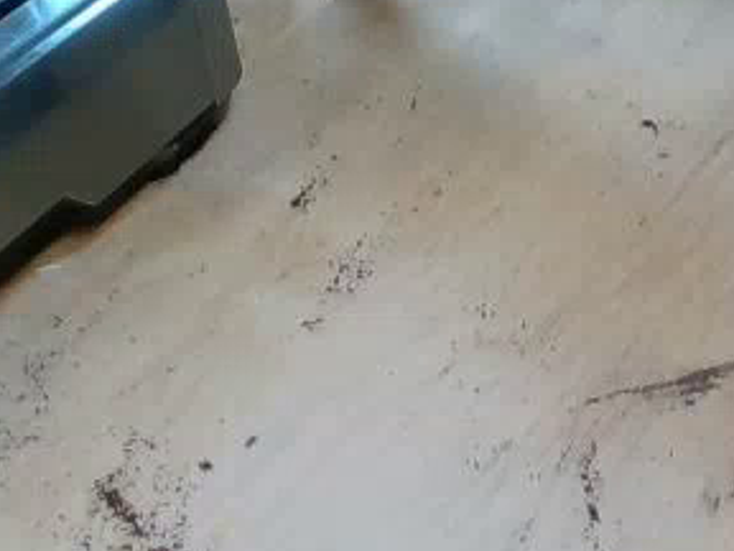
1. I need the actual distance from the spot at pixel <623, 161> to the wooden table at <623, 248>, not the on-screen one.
4.0cm
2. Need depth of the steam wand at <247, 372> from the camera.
There isn't a steam wand in this view.
